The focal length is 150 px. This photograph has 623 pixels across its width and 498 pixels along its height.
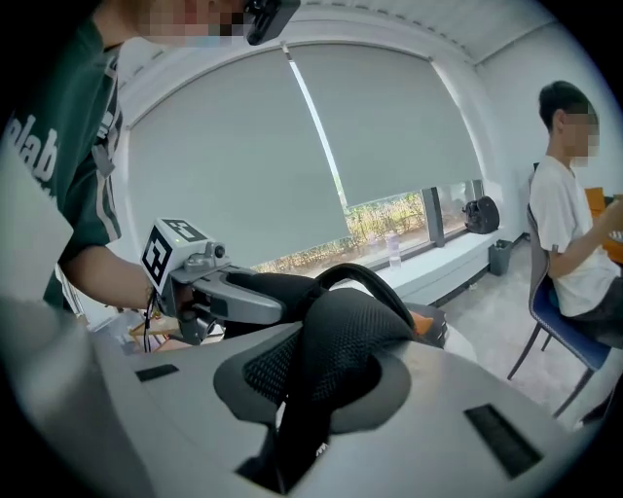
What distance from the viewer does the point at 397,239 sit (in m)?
1.083

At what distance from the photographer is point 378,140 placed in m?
0.973

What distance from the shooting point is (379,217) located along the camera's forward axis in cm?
127.3

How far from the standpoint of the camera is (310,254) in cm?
128.0

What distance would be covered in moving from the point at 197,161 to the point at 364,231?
1546mm

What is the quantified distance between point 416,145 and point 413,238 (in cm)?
91.2

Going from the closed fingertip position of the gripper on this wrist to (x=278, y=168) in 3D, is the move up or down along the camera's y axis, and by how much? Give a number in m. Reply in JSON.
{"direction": "up", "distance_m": 0.628}

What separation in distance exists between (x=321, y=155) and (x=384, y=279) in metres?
1.059

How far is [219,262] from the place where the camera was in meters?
0.198

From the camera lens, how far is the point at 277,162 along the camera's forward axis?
3.149 ft

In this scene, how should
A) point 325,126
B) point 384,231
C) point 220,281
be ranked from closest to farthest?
point 220,281
point 325,126
point 384,231

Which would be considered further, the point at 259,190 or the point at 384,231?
the point at 384,231

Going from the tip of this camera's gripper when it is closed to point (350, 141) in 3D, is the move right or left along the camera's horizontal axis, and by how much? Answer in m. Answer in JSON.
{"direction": "right", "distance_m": 0.304}

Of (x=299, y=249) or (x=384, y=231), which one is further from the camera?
(x=384, y=231)

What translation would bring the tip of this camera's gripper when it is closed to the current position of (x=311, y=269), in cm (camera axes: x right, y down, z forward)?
(-0.5, 13.8, 119.0)

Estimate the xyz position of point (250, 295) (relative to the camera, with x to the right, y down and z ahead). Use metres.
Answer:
(-0.066, 0.050, 0.147)

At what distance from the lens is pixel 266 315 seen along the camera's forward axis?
0.448ft

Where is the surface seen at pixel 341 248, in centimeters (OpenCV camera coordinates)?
(25.8, 0.0, 129.6)

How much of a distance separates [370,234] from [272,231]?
34.13 inches

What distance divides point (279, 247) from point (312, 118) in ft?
3.409

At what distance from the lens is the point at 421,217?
132.2cm

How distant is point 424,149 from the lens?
3.302ft

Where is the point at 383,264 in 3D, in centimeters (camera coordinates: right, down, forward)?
(63.5, 14.0, 124.1)

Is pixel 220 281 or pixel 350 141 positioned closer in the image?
pixel 220 281

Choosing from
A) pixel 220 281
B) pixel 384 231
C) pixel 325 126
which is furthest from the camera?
pixel 384 231

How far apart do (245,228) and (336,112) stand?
1.161 metres

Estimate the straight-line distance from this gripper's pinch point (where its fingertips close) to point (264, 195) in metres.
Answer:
1.041
